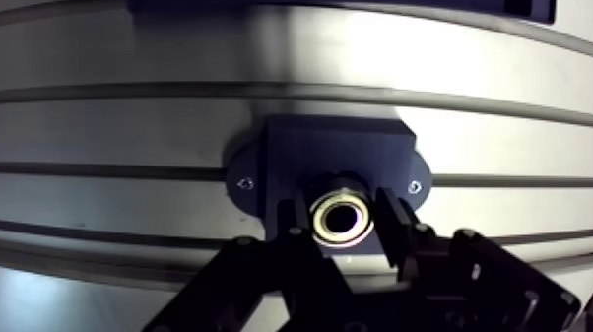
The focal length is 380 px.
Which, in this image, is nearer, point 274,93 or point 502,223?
point 274,93

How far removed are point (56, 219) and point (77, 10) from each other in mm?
141

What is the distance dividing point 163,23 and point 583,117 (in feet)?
0.93

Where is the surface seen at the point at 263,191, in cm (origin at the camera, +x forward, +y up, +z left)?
(19.7, -1.3, 1.7)

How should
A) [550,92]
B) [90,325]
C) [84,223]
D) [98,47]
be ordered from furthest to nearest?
[90,325]
[84,223]
[550,92]
[98,47]

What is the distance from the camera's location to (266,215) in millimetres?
196

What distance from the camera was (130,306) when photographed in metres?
0.24

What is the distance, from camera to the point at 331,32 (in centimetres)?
18.2

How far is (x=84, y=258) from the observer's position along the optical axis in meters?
0.24

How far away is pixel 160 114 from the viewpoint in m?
0.20

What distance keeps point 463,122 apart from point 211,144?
0.481 ft

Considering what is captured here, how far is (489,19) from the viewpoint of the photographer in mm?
185

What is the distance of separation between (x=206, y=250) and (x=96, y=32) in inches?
5.92

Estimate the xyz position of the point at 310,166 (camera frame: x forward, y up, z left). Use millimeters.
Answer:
(186, 0, -7)

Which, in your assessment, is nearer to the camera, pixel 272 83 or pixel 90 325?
pixel 272 83

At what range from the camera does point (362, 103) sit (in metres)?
0.20

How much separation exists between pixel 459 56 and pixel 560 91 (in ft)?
0.28

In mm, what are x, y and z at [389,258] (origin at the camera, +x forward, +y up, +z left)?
(154, -39, -40)

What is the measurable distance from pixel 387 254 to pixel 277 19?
12.3 cm

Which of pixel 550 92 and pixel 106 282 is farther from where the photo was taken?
pixel 106 282

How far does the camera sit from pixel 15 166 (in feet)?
0.67

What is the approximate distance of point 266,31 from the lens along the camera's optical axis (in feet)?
0.59

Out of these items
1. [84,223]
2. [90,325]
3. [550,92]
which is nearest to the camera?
[550,92]
